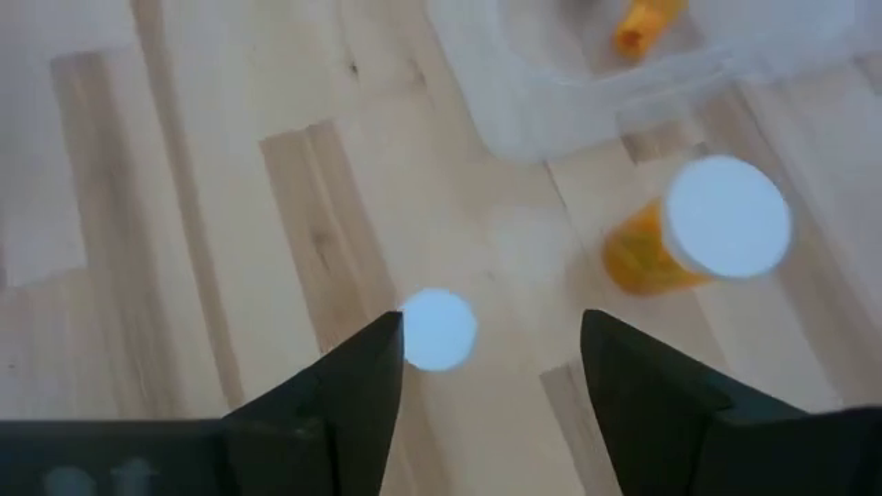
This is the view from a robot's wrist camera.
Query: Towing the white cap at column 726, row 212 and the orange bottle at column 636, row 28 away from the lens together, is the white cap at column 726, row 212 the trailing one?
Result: yes
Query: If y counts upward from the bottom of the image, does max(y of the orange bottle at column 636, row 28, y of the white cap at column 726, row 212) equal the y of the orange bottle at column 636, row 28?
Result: yes
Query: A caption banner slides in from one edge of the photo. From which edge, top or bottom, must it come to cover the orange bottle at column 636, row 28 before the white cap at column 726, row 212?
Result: top
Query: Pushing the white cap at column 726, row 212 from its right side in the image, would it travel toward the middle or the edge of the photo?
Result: the middle
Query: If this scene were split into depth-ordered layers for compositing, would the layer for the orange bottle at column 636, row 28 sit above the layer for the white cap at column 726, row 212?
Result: no
